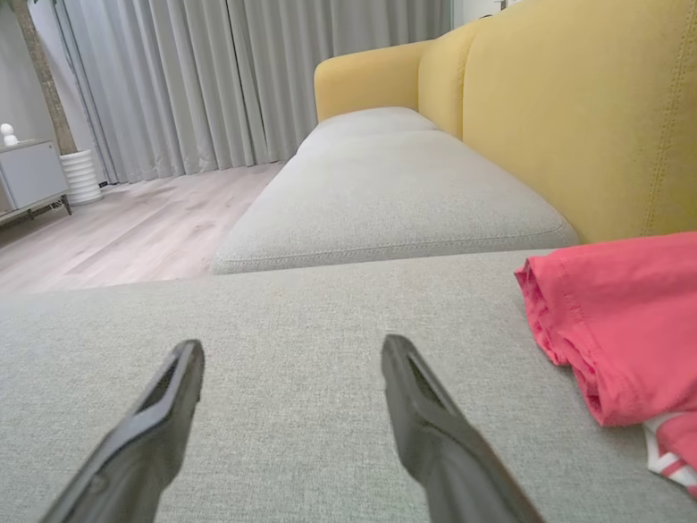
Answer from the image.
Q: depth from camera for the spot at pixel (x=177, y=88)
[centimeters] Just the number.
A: 359
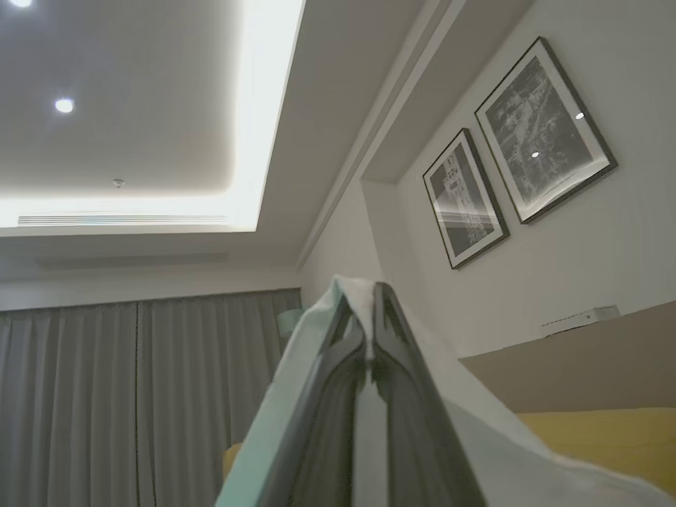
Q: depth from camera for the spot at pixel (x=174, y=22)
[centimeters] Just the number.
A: 164
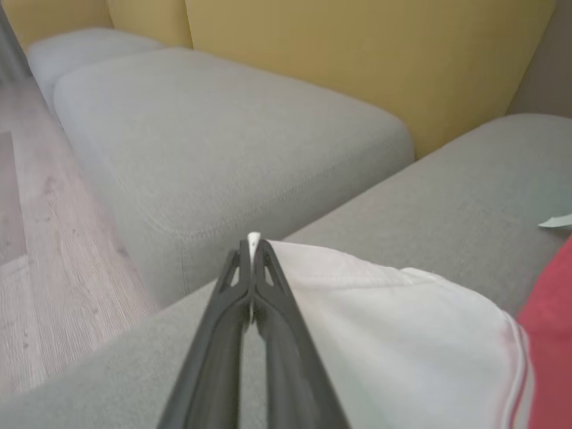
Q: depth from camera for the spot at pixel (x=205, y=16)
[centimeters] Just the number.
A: 106
